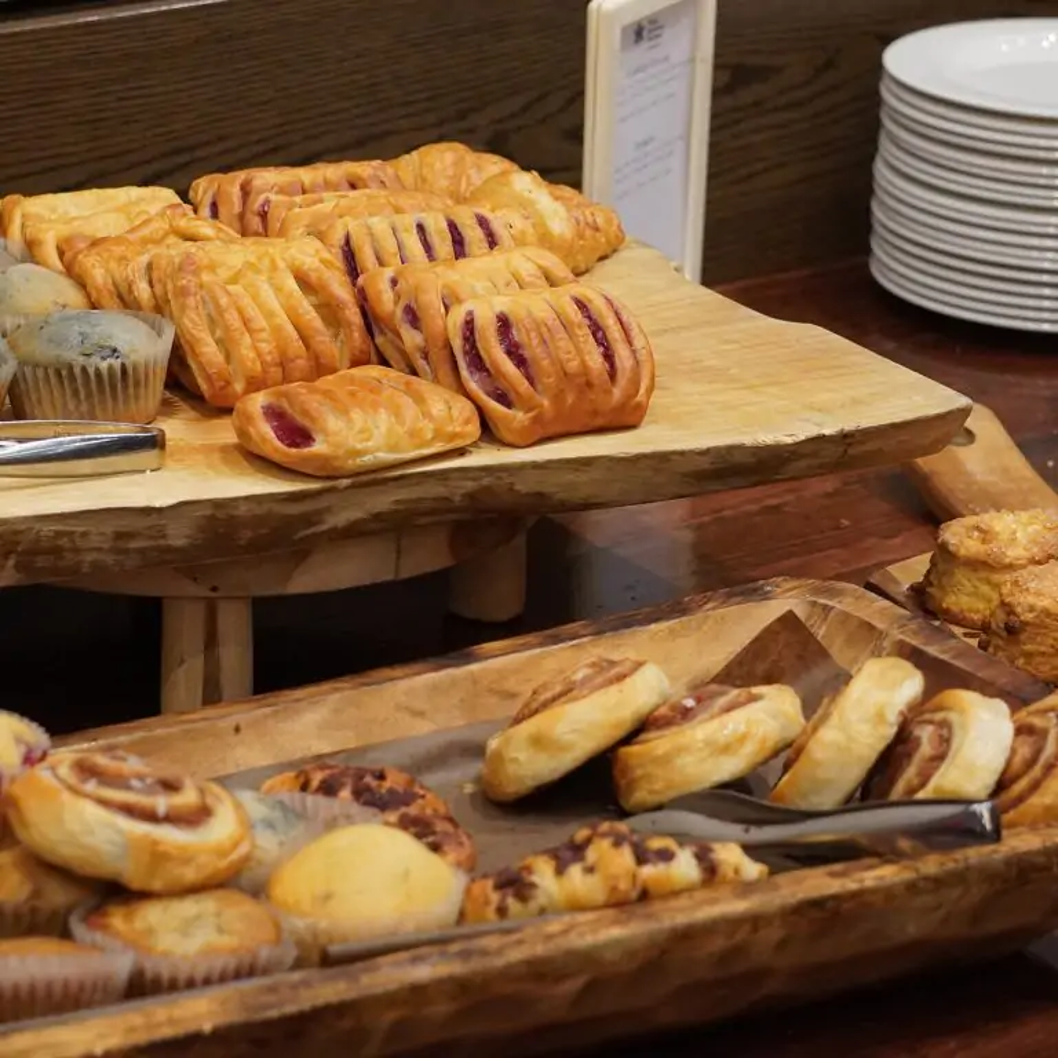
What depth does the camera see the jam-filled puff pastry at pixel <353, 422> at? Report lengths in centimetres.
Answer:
128.7 cm.
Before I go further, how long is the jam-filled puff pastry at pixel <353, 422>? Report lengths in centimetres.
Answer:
10.4 cm.
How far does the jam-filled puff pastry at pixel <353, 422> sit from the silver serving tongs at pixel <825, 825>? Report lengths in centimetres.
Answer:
32.4 cm.
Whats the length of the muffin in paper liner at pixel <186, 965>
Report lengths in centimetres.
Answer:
7.2 cm.
